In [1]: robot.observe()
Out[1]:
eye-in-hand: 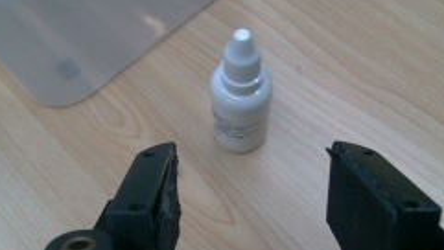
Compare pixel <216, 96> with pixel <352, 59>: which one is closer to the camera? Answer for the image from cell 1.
Pixel <216, 96>.
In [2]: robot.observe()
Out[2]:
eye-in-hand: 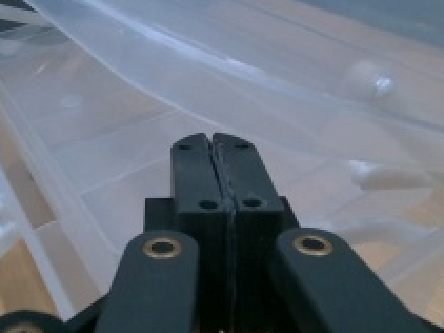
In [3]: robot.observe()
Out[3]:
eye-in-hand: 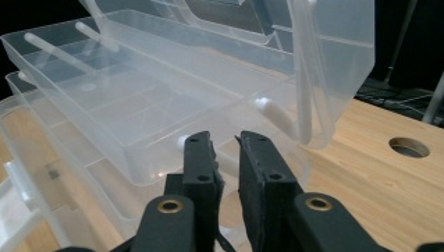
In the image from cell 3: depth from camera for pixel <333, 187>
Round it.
Approx. 37 centimeters.
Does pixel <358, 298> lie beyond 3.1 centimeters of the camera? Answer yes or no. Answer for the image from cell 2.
Yes.
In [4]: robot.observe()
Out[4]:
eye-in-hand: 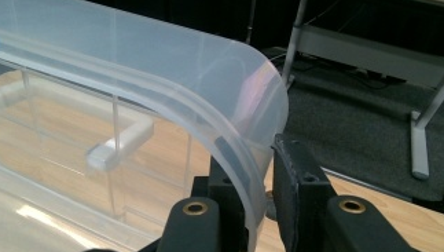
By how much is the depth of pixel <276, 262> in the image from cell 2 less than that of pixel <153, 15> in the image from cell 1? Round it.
17 centimeters.
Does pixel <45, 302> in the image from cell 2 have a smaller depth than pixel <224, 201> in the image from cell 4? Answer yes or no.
No.
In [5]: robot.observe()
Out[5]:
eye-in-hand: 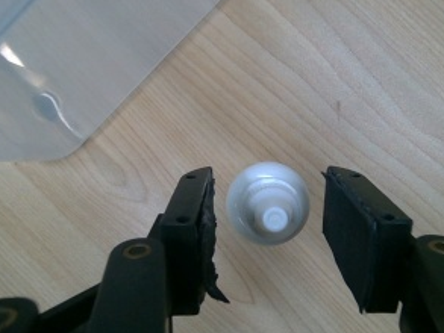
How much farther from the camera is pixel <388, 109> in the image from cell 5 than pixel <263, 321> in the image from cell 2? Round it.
8 centimeters.
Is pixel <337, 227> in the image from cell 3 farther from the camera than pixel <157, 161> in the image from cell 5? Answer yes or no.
No.
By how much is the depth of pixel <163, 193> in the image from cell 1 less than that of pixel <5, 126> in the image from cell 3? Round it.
22 centimeters.
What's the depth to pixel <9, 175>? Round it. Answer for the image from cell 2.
Approx. 22 centimeters.
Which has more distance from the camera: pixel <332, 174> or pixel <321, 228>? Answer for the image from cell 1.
Pixel <321, 228>.
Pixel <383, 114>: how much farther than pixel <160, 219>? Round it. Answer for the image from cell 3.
Approx. 46 centimeters.
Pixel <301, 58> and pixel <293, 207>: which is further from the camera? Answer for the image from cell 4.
Pixel <301, 58>.
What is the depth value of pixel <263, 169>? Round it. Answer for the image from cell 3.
Approx. 8 centimeters.
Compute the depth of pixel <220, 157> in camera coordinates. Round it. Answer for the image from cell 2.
Approx. 10 centimeters.
